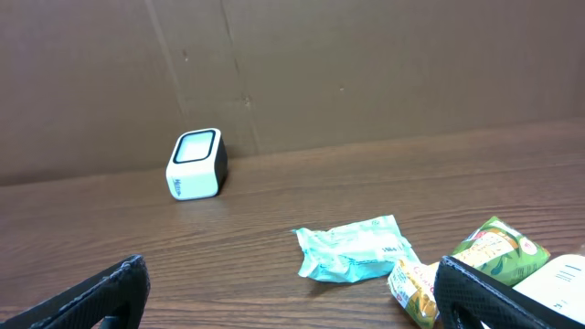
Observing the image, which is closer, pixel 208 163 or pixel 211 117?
pixel 208 163

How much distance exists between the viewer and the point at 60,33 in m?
0.601

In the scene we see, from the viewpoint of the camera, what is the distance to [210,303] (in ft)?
1.041

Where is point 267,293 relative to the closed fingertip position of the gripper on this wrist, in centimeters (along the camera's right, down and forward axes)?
(-2.4, 10.5, 22.2)

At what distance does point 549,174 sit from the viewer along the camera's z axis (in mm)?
416

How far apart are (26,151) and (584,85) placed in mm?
1227

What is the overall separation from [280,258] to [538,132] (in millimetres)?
518

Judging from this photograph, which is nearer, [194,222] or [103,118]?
[194,222]

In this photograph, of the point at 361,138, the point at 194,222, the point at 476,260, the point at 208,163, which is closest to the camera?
the point at 476,260

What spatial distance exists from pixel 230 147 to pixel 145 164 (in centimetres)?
22.5

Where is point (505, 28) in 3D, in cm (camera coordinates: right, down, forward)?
(37.5, -23.4, 51.1)

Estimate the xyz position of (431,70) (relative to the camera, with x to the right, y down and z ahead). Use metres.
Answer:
(0.268, -0.174, 0.556)

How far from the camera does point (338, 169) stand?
0.537m

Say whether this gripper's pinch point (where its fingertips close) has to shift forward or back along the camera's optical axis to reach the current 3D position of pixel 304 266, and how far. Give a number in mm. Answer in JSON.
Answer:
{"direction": "forward", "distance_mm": 206}

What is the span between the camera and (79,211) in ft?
1.876

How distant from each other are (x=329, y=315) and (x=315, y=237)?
0.086 m

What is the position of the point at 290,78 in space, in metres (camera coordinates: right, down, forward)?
(0.001, -0.169, 0.591)

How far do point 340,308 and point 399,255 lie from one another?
0.265 feet

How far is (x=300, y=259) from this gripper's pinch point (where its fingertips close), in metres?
0.272

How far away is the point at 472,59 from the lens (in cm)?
54.0

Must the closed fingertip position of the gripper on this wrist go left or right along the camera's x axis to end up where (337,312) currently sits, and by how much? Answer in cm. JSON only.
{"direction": "right", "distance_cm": 4.6}

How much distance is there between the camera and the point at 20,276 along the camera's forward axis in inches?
16.56

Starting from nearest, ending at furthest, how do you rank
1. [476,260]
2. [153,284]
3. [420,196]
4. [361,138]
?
[476,260] < [153,284] < [420,196] < [361,138]

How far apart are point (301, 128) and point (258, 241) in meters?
0.306

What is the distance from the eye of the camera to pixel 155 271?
37.8 centimetres

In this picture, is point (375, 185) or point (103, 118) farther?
point (103, 118)

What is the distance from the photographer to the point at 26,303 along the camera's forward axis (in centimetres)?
36.8
